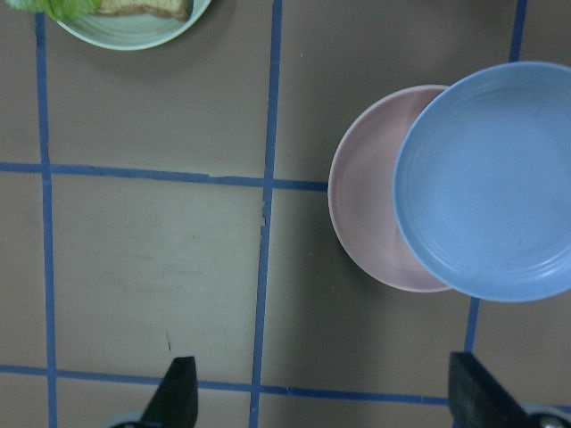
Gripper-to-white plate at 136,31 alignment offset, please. 7in left, then 8in up.
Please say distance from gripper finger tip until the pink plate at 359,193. 12in.
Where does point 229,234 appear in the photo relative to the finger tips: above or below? Above.
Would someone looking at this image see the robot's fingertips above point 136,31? No.
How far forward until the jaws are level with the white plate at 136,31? 11in.
